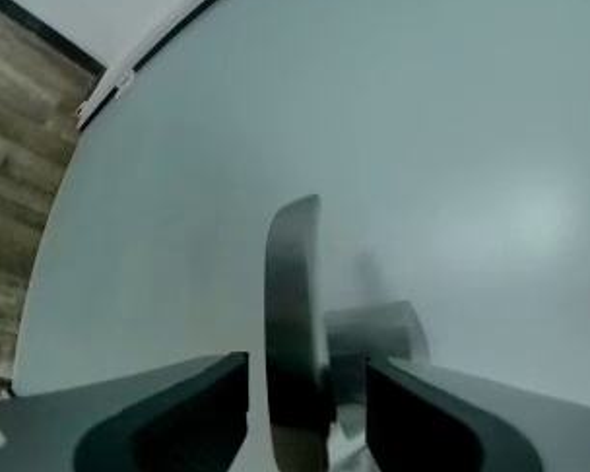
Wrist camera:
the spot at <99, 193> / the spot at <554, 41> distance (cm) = 61.7
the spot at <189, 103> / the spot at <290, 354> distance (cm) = 38.9
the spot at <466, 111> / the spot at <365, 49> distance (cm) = 10.9
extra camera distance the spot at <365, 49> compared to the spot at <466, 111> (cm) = 6.1
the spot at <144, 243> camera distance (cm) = 31.1
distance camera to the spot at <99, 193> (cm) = 46.7
